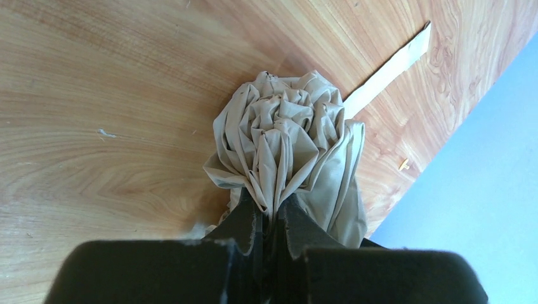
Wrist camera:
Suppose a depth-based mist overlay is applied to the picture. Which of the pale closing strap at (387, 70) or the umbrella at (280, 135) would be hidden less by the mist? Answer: The umbrella.
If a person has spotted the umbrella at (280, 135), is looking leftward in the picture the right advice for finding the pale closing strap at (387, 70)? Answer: No.
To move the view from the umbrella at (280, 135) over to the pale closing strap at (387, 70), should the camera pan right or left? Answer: Right.
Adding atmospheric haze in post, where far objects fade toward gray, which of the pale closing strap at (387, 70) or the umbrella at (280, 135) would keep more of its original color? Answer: The umbrella.
